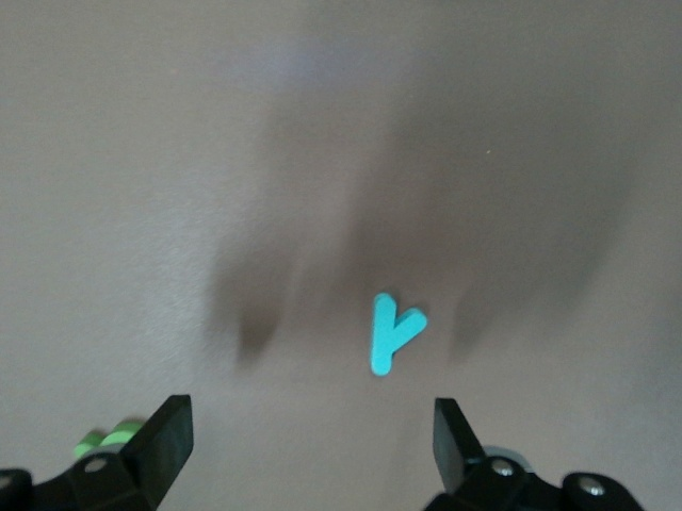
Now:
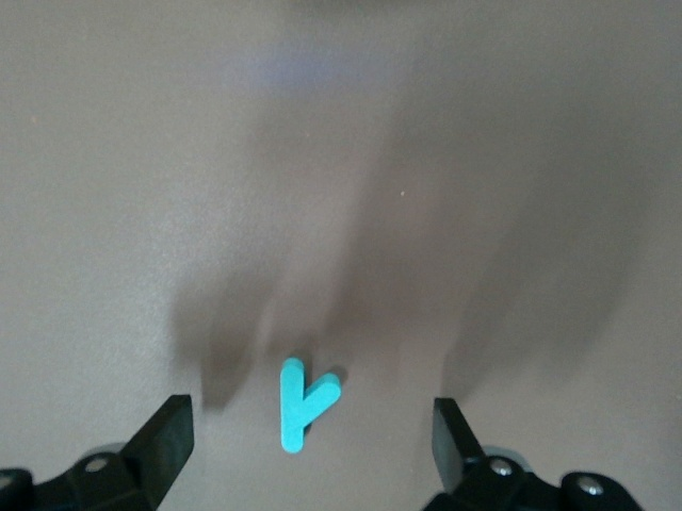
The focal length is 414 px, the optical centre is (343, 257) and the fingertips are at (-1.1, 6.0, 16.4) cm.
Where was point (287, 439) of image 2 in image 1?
[377, 362]
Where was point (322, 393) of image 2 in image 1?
[410, 323]
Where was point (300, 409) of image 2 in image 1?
[391, 337]
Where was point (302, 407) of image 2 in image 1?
[392, 334]
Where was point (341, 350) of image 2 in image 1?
[419, 289]
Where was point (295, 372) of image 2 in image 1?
[389, 303]
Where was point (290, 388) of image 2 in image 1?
[383, 317]
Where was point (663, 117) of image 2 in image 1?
out of view
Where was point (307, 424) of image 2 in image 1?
[396, 349]
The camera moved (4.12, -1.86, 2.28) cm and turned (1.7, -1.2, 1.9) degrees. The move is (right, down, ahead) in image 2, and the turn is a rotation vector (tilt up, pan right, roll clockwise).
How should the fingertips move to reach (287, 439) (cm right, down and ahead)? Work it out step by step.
Match in image 1: (377, 362)
Lens distortion: small
Without the rotation = (377, 362) rotated by (-1.7, 1.2, -1.9) degrees = (390, 374)
Shift in x = 390 − 287 = 103 px
Pixels from centre = 390 − 343 = 47 px
Depth = (focal length × move right − pixels from centre × move ahead) ÷ shift = (414 × 4.12 − 47 × 2.28) ÷ 103 = (1705.68 − 107.16) ÷ 103 = 1598.52 ÷ 103 = 15.5 cm
Right of the camera = (x − centre x) × depth ÷ focal length = (287 − 343) × 15.5 ÷ 414 = -2.1 cm
Down from the camera = (y − centre y) × depth ÷ focal length = (439 − 257) × 15.5 ÷ 414 = 6.8 cm
From the fingertips = (right, down, depth) − fingertips = (-2.1, 6.8, 15.5) − (-1.1, 6.0, 16.4) = (-1.0, 0.8, -0.9) cm
Between the fingers? yes
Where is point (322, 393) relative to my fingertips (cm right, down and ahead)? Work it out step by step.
Match in image 1: (410, 323)
Lens distortion: small
Without the rotation = (410, 323) rotated by (-1.7, 1.2, -1.9) degrees = (422, 333)
Shift in x = 422 − 322 = 100 px
Pixels from centre = 422 − 343 = 79 px
Depth = (focal length × move right − pixels from centre × move ahead) ÷ shift = (414 × 4.12 − 79 × 2.28) ÷ 100 = (1705.68 − 180.12) ÷ 100 = 1525.56 ÷ 100 = 15.3 cm
Right of the camera = (x − centre x) × depth ÷ focal length = (322 − 343) × 15.3 ÷ 414 = -0.8 cm
Down from the camera = (y − centre y) × depth ÷ focal length = (393 − 257) × 15.3 ÷ 414 = 5.0 cm
From the fingertips = (right, down, depth) − fingertips = (-0.8, 5.0, 15.3) − (-1.1, 6.0, 16.4) = (0.3, -1.0, -1.1) cm
Between the fingers? maybe
